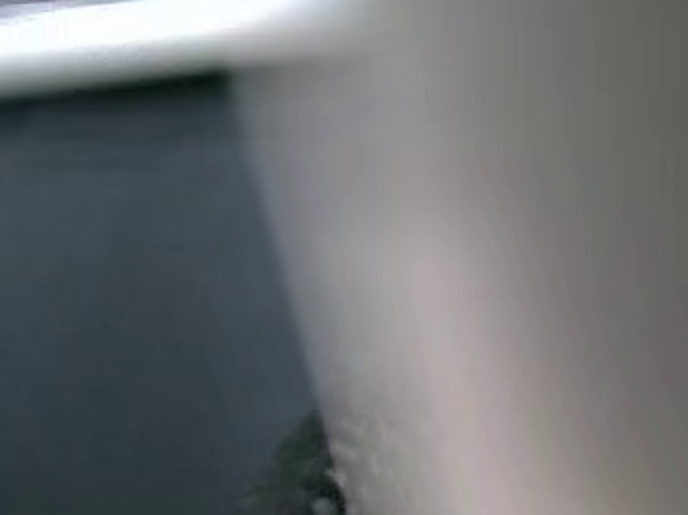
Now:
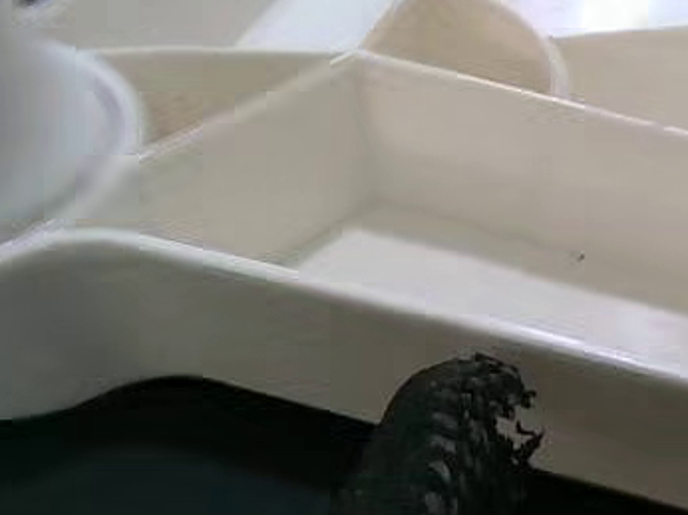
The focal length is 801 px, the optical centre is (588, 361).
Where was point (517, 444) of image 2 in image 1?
on the gripper
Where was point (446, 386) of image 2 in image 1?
on the gripper
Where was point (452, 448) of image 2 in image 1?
on the gripper
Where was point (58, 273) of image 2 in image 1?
out of view
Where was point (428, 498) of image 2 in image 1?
on the gripper
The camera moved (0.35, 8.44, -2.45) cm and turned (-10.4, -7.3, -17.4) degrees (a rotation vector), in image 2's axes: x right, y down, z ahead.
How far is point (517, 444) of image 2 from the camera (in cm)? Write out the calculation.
In image 1: it moves with the camera, so can't triangulate
Estimated depth ~ 9.0 cm
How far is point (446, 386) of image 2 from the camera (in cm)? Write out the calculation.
In image 1: it moves with the camera, so can't triangulate
Estimated depth ~ 8.7 cm
